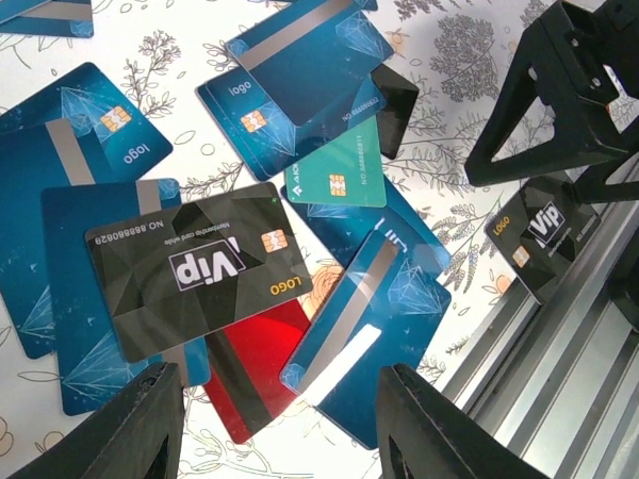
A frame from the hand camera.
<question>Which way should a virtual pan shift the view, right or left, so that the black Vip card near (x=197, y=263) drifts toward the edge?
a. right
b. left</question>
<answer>a</answer>
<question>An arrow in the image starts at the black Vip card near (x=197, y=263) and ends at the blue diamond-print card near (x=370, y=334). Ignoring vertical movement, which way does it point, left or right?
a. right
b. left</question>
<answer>a</answer>
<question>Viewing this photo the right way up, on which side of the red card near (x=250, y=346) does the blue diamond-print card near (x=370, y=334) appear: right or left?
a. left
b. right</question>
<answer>b</answer>
